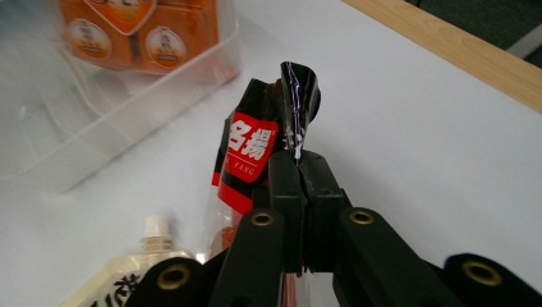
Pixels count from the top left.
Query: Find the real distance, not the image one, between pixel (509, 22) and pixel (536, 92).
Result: 53 inches
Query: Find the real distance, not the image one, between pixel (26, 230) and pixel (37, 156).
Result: 3 inches
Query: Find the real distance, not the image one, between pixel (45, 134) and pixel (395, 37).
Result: 15 inches
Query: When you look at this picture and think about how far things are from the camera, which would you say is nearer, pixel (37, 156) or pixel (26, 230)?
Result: pixel (26, 230)
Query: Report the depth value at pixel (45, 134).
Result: 11 inches
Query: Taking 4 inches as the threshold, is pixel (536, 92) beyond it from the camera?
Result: yes
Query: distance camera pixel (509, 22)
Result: 48 inches
